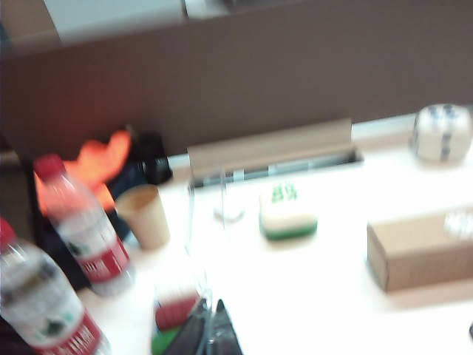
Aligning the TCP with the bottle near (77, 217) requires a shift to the left.
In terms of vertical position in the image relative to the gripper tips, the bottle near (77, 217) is further up.
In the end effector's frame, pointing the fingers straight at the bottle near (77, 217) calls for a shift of 7.9 inches left and 6.7 inches down.
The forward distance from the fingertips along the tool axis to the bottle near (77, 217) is 11.1 inches.
